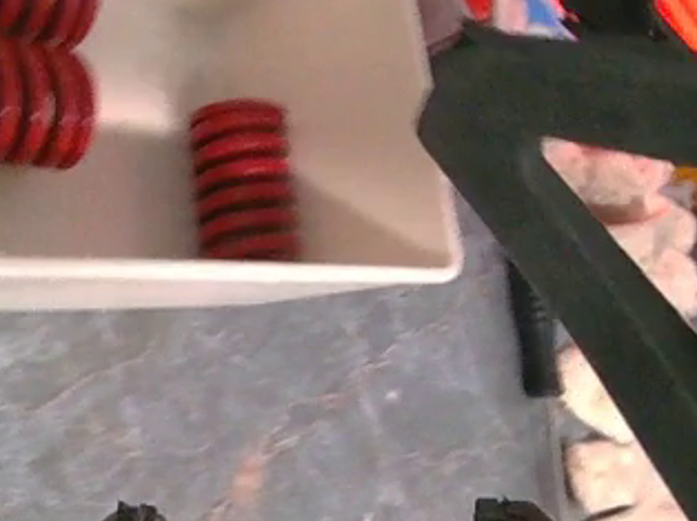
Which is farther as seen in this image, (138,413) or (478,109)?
(138,413)

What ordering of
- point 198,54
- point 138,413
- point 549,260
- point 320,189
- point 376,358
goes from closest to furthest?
1. point 549,260
2. point 138,413
3. point 320,189
4. point 198,54
5. point 376,358

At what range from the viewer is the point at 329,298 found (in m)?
0.297

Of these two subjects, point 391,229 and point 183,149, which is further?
point 183,149

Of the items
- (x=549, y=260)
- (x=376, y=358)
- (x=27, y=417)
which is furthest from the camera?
(x=376, y=358)

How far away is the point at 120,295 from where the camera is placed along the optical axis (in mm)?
194

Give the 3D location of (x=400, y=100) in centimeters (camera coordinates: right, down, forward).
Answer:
(1.4, -4.3, 23.6)

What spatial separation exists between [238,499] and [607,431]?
0.229 m

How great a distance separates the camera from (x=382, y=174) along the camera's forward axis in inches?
9.33

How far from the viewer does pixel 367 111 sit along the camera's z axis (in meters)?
0.243

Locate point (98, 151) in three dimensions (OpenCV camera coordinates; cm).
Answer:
(-6.8, -3.0, 23.6)

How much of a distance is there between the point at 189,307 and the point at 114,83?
0.221 feet

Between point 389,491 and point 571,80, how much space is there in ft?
0.732

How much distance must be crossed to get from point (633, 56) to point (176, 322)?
0.176m

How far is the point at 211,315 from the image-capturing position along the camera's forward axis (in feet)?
0.842

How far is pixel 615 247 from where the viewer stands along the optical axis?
0.102m

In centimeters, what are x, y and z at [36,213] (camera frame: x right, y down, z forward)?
(-7.9, -1.2, 21.8)

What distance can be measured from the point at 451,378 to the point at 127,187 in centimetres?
15.7

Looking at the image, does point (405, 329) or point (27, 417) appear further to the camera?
point (405, 329)

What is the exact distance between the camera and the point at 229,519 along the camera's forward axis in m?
0.243

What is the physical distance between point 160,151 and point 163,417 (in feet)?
0.252

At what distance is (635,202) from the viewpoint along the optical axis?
0.477m

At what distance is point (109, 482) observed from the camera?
0.714 feet
